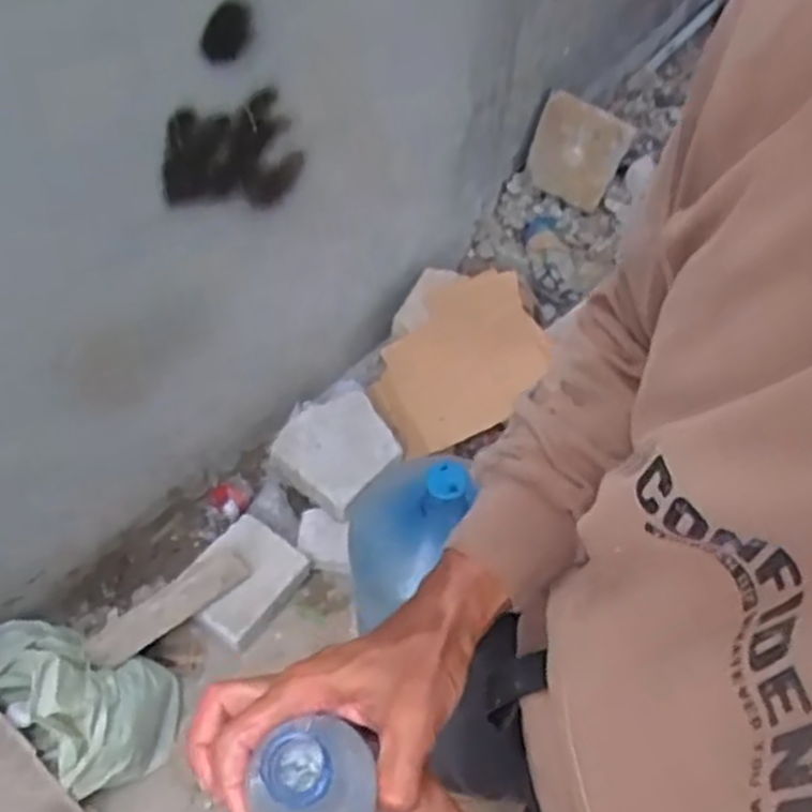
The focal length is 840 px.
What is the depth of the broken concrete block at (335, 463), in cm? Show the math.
Edges: (368, 396), (291, 485)
Actual size ≈ 23.0 cm
Apparent size = √((368 − 291)² + (485 − 396)²) = 118 px
Depth = focal length × actual size ÷ apparent size = 840 × 23.0 ÷ 118 = 163.7 cm
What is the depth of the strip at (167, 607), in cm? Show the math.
Edges: (91, 660), (242, 559)
Actual size ≈ 31.3 cm
Apparent size = √((242 − 91)² + (660 − 559)²) = 182 px
Depth = focal length × actual size ÷ apparent size = 840 × 31.3 ÷ 182 = 144.5 cm
